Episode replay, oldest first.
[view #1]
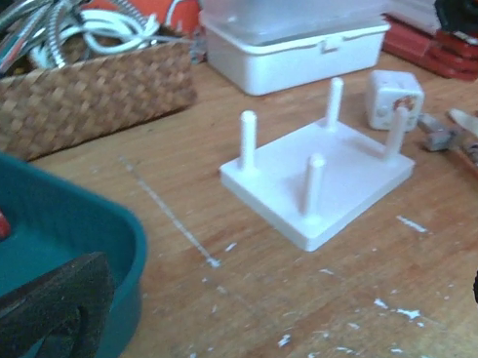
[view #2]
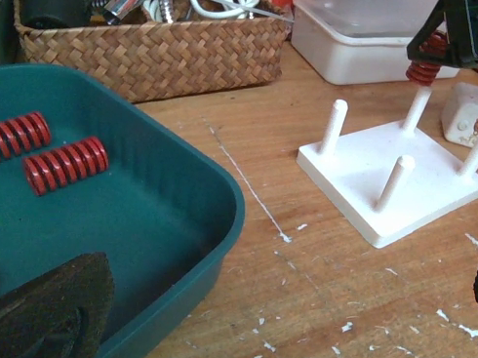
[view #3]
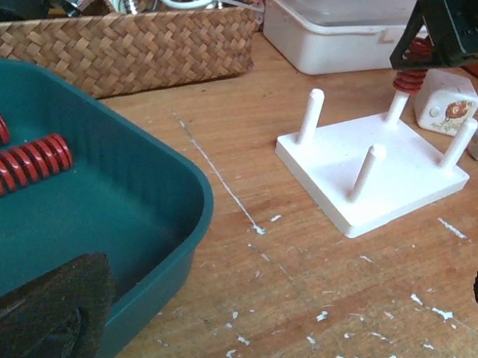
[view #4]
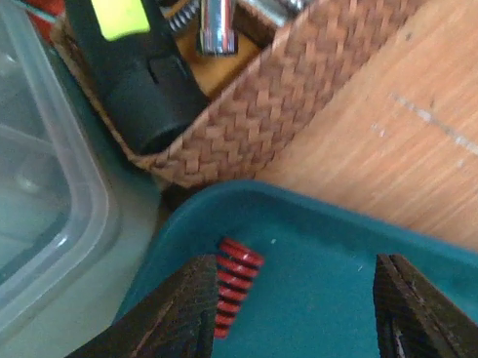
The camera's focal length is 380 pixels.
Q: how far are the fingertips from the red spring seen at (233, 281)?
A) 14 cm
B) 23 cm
A) 14 cm
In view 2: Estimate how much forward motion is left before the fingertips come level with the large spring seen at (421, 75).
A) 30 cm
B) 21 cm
A) 30 cm
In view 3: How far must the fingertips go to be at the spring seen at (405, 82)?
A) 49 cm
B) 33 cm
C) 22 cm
B) 33 cm
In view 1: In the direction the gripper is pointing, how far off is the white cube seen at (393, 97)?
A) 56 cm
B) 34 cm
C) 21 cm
B) 34 cm
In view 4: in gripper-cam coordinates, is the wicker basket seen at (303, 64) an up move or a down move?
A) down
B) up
B) up
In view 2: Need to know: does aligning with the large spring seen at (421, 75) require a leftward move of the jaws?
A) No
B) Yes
A) No
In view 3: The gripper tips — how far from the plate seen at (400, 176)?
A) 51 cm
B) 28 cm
B) 28 cm
